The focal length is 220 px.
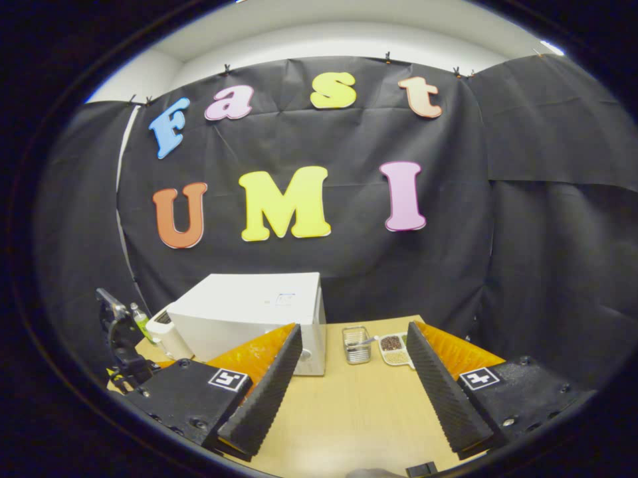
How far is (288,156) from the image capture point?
30.60 inches

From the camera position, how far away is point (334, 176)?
787 millimetres

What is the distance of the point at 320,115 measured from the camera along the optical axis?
2.396ft

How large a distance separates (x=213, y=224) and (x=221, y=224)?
3.6cm

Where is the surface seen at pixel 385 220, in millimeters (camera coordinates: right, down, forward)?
(260, -82, 792)

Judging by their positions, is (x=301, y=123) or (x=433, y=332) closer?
(x=433, y=332)

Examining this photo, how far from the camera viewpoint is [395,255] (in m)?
0.81

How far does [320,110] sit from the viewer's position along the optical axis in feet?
2.38

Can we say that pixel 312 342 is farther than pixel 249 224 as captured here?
No

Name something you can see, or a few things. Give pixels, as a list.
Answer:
- pale ceiling [309,10]

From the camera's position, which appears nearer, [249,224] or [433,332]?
[433,332]

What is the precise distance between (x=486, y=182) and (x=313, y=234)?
828 mm

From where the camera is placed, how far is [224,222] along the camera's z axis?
801 mm

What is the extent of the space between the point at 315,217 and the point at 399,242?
0.35 metres

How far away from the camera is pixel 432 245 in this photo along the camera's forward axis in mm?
792

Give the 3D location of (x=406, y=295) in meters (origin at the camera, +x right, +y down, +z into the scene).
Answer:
(0.379, 0.282, 0.840)

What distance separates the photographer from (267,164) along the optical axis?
78.5 cm

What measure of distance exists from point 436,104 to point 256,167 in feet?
2.83
